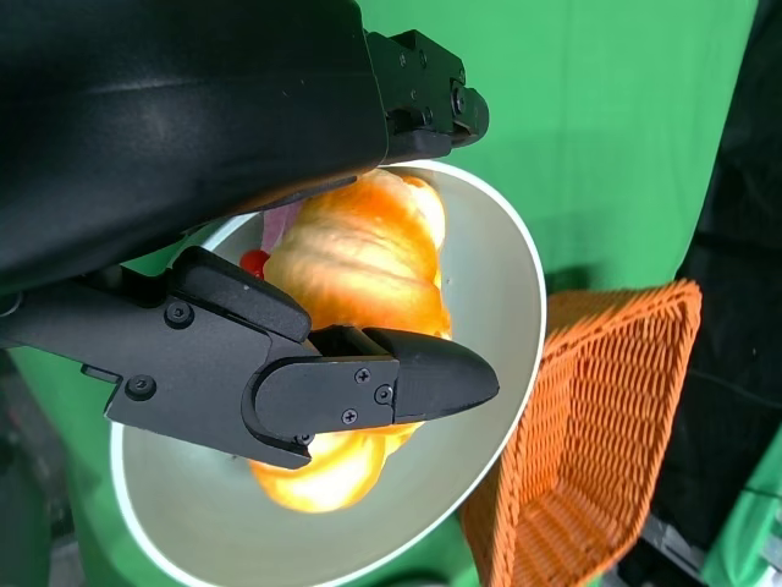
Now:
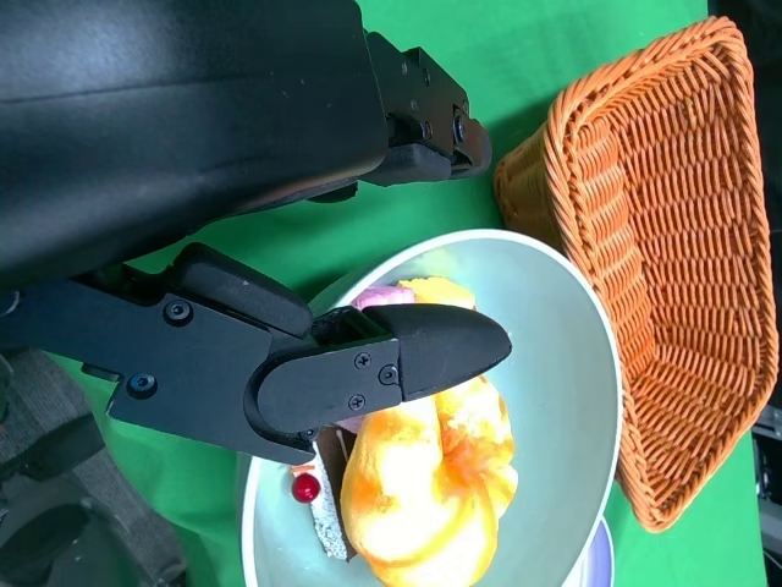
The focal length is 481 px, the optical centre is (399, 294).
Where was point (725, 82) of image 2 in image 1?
[677, 321]
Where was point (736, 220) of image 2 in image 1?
[648, 419]
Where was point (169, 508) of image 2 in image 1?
[124, 562]
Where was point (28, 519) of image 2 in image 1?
out of view
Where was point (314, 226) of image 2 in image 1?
hidden
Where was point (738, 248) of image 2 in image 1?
[642, 438]
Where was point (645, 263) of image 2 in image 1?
[571, 417]
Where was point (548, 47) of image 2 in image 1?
[554, 237]
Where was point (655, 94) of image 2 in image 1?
hidden
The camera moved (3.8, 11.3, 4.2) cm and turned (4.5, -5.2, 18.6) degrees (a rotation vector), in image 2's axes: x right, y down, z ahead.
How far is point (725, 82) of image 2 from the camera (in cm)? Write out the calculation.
Same point in image 1: (677, 321)
Lens distortion: small
Corrected for the turn = (677, 321) rotated by (-4.5, 5.2, -18.6) degrees = (738, 258)
Disparity in y = 258 − 82 = 176 px
Pixels from centre = 258 − 294 = -36 px
Depth = (focal length × move down − pixels from centre × move ahead) / disparity = (481 × 11.3 − (-36) × 4.2) / 176 = (5435.3 − (-151.2)) / 176 = 5586.5 / 176 = 31.7 cm
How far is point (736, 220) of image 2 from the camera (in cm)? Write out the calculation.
Same point in image 1: (648, 419)
Lens distortion: small
Corrected for the turn = (648, 419) rotated by (-4.5, 5.2, -18.6) degrees = (747, 367)
Disparity in y = 367 − 220 = 147 px
Pixels from centre = 367 − 294 = 73 px
Depth = (focal length × move down − pixels from centre × move ahead) / disparity = (481 × 11.3 − 73 × 4.2) / 147 = (5435.3 − 306.6) / 147 = 5128.7 / 147 = 34.9 cm
